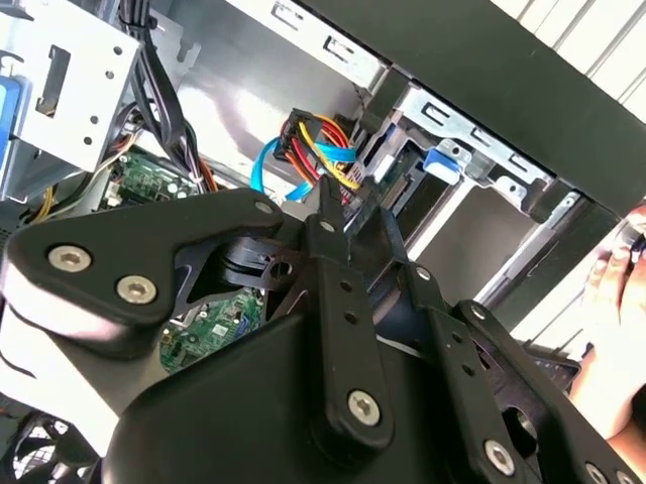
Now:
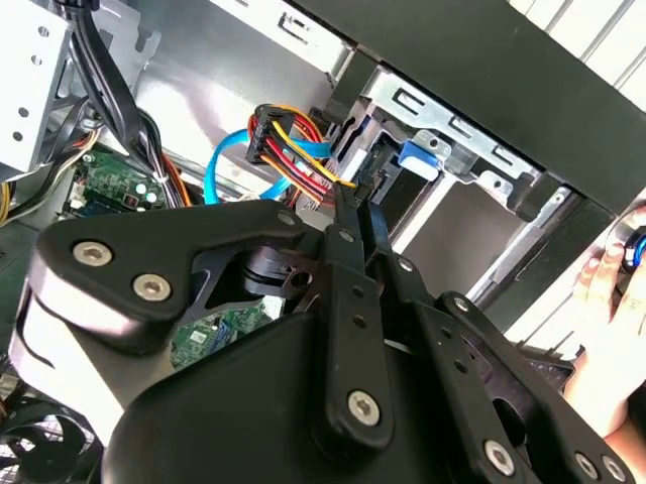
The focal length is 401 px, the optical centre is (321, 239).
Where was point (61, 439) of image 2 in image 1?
hidden
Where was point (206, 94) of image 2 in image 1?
[235, 100]
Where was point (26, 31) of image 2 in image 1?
[104, 50]
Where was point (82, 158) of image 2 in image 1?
[119, 159]
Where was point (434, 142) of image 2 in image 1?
[456, 150]
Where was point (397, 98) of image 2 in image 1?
[425, 111]
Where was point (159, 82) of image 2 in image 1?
[193, 89]
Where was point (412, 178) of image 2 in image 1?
[435, 182]
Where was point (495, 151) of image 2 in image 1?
[511, 159]
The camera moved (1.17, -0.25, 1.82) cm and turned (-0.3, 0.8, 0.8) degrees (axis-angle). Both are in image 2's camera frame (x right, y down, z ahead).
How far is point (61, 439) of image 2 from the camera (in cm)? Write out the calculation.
Same point in image 1: hidden, so can't triangulate
Depth by eye ~ 33.0 cm
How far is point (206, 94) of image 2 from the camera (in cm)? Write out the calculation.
Same point in image 1: (235, 100)
Lens distortion: small
With the camera's turn undone = (235, 100) rotated by (0.3, -0.8, -0.8) degrees = (227, 98)
Parallax in x = 227 - 206 = 21 px
Pixels from centre = 227 - 321 = -94 px
Depth = (focal length * move right - pixels from centre * move ahead) / parallax = (401 * 1.17 - (-94) * 1.82) / 21 = (469.17 - (-171.08)) / 21 = 640.25 / 21 = 30.5 cm
